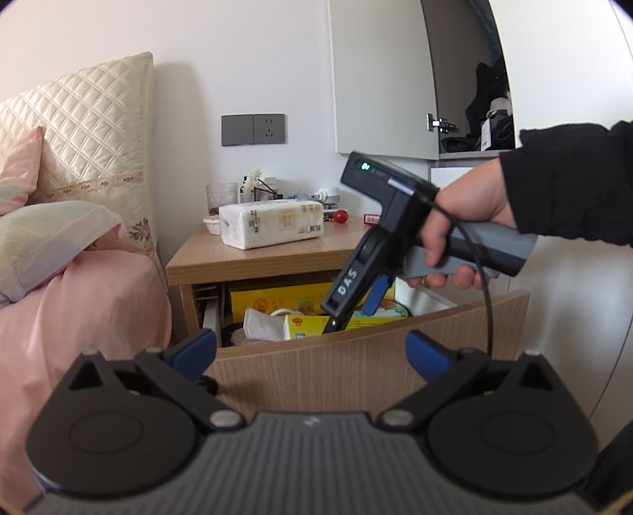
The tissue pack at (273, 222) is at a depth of 39.3 centimeters.
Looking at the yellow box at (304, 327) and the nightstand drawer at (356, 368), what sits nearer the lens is the nightstand drawer.
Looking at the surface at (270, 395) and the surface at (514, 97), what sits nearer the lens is the surface at (270, 395).
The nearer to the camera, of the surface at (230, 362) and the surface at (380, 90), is the surface at (230, 362).
